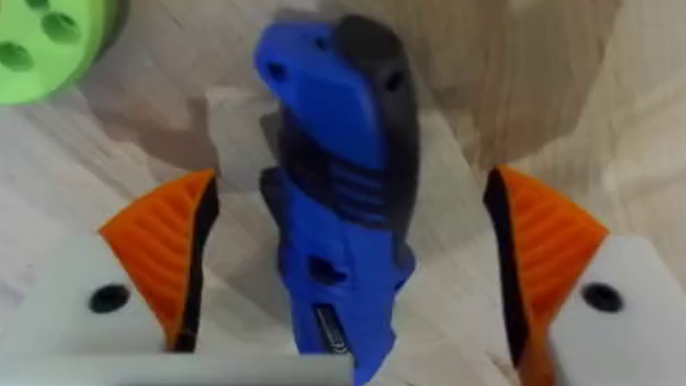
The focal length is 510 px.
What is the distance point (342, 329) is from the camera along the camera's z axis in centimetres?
21.2

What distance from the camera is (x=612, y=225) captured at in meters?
0.244

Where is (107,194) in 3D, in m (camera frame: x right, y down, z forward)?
(-0.102, 0.000, 0.222)

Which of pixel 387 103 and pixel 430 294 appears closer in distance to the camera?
pixel 387 103

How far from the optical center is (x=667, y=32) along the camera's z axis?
172mm

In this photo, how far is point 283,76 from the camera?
148 millimetres

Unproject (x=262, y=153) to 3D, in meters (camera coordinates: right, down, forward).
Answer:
(-0.033, -0.016, 0.207)

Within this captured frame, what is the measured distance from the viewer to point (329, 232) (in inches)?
6.94

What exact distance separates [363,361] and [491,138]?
4.45 inches

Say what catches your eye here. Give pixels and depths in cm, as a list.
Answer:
- screwdriver [339, 188]: 16.2 cm

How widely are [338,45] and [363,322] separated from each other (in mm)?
117

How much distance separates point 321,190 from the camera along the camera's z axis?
16.5 cm

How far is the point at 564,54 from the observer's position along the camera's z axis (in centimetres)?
17.7

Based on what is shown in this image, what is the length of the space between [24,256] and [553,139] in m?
0.249

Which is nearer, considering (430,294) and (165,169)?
(165,169)

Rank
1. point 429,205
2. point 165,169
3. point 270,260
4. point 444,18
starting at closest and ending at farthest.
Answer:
point 444,18
point 165,169
point 429,205
point 270,260

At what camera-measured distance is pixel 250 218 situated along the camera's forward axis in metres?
0.234

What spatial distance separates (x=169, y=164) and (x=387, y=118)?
10.6 centimetres
